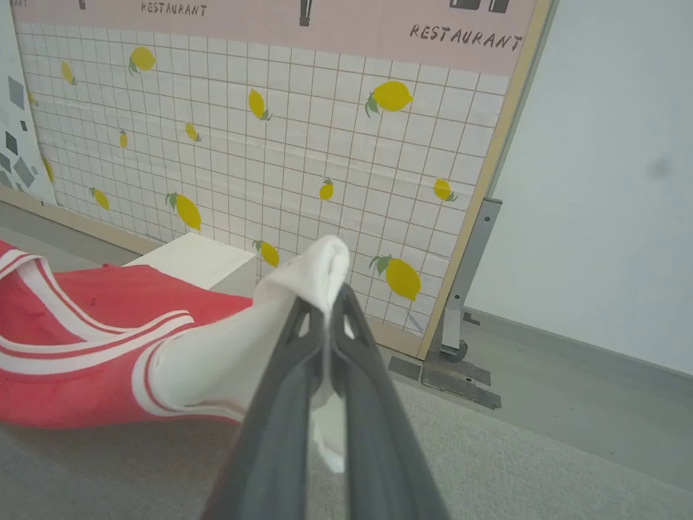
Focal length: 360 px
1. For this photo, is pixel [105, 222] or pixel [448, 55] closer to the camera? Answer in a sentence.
Pixel [448, 55] sits closer.
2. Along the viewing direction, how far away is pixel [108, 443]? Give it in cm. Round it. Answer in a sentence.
The camera is 22 centimeters from pixel [108, 443].
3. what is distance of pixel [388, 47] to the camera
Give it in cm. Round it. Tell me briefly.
63 centimeters.
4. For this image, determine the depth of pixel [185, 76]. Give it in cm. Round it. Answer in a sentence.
Pixel [185, 76] sits about 77 centimeters away.
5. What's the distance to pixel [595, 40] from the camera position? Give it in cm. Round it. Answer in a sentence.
The camera is 67 centimeters from pixel [595, 40].
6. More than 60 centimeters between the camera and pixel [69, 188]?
yes
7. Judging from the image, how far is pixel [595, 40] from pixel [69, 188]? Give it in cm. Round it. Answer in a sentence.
I'd say 141 centimeters.
